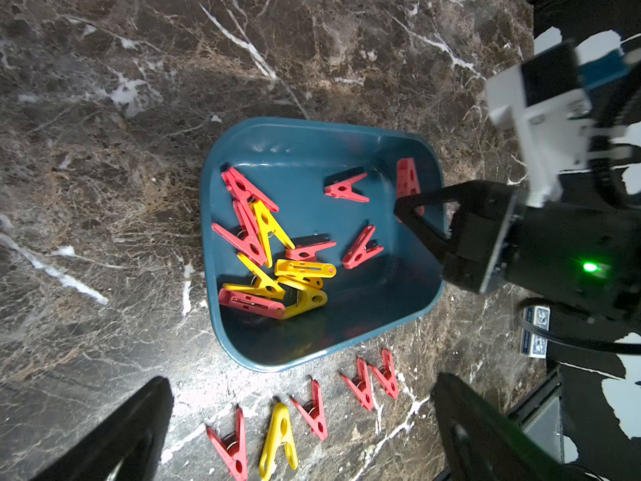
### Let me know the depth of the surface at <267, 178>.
24.5 cm

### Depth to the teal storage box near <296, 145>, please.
23.0 cm

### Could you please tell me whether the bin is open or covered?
Open, with no lid

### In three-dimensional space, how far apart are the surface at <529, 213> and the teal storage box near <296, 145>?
17.1 cm

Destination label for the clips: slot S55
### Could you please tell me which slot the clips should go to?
The clips should go to slot S55.

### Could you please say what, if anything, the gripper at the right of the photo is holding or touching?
The gripper's fingers are at a red clip near the right side of the bin, though it isn't clear whether they are gripping it.

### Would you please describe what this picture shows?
A robot arm reaches into a blue bin holding red and yellow clips on a dark marbled surface, with more clips lying outside the bin.

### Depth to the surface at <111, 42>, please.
17.8 cm

